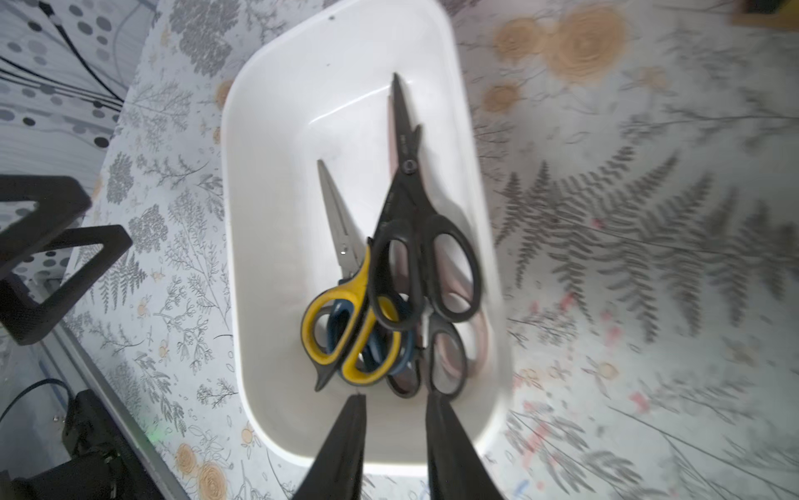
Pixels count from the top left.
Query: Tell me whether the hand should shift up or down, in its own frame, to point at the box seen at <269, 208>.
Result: up
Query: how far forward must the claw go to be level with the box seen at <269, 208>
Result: approx. 14 cm
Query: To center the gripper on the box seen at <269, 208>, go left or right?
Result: left
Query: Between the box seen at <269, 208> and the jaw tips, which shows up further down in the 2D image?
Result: the jaw tips
